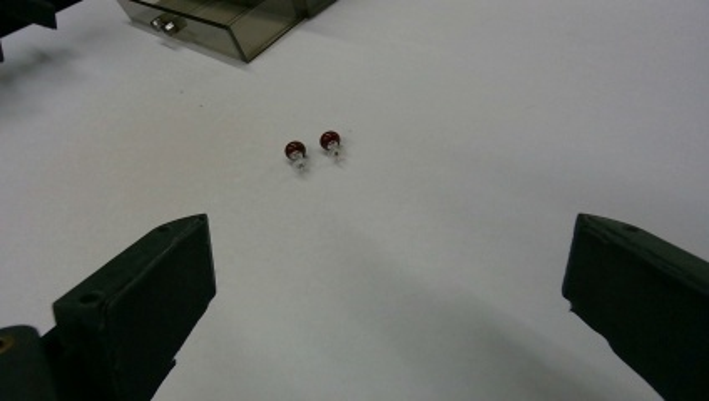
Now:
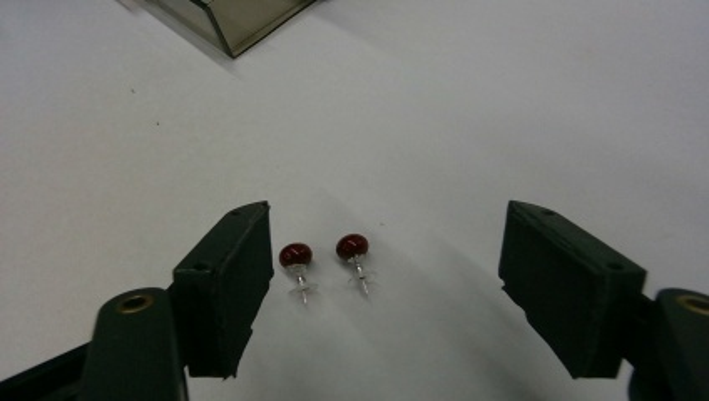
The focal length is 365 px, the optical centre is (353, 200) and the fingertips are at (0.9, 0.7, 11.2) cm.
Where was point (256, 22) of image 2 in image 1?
[262, 38]
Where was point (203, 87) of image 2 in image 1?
[228, 82]
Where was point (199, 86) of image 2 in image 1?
[226, 82]
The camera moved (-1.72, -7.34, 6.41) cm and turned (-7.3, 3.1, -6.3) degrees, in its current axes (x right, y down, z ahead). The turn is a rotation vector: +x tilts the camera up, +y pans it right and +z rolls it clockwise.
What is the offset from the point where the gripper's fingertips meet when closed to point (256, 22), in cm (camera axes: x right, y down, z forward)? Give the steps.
Same point in image 1: (262, 38)
Lens distortion: small
With the camera's turn undone = (262, 38) rotated by (7.3, -3.1, 6.3) degrees = (256, -35)
Disparity in y = -35 − 22 = -57 px
Pixels from centre = -35 − 200 = -235 px
Depth = (focal length × move down − pixels from centre × move ahead) ÷ disparity = (365 × (-7.34) − (-235) × 6.41) ÷ (-57) = (-2679.1 − (-1506.35)) ÷ (-57) = -1172.75 ÷ (-57) = 20.6 cm
Right of the camera = (x − centre x) × depth ÷ focal length = (256 − 353) × 20.6 ÷ 365 = -5.5 cm
Down from the camera = (y − centre y) × depth ÷ focal length = (22 − 200) × 20.6 ÷ 365 = -10.0 cm
Offset = (right, down, depth) − fingertips = (-5.5, -10.0, 20.6) − (0.9, 0.7, 11.2) = (-6.4, -10.7, 9.4) cm
Between the fingers? no
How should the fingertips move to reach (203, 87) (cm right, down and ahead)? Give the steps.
Same point in image 1: (228, 82)
Lens distortion: small
With the camera's turn undone = (228, 82) rotated by (7.3, -3.1, 6.3) degrees = (215, 10)
Disparity in y = 10 − 87 = -77 px
Pixels from centre = 10 − 200 = -190 px
Depth = (focal length × move down − pixels from centre × move ahead) ÷ disparity = (365 × (-7.34) − (-190) × 6.41) ÷ (-77) = (-2679.1 − (-1217.9)) ÷ (-77) = -1461.2 ÷ (-77) = 19.0 cm
Right of the camera = (x − centre x) × depth ÷ focal length = (203 − 353) × 19.0 ÷ 365 = -7.8 cm
Down from the camera = (y − centre y) × depth ÷ focal length = (87 − 200) × 19.0 ÷ 365 = -5.9 cm
Offset = (right, down, depth) − fingertips = (-7.8, -5.9, 19.0) − (0.9, 0.7, 11.2) = (-8.7, -6.6, 7.8) cm
Between the fingers? no
